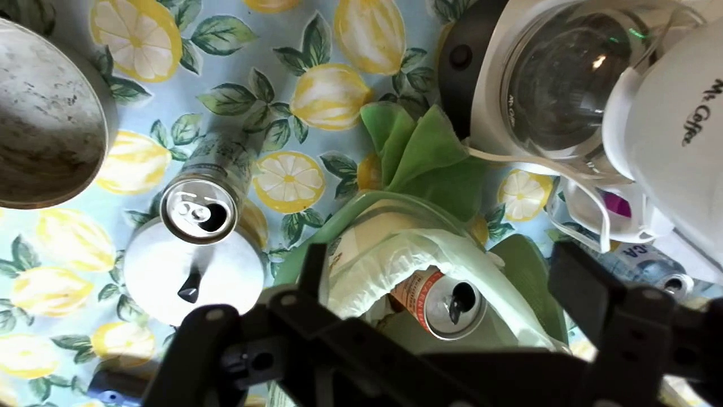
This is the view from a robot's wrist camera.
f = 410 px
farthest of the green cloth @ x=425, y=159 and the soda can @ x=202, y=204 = green cloth
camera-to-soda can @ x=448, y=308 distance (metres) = 0.310
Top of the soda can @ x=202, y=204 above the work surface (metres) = 0.152
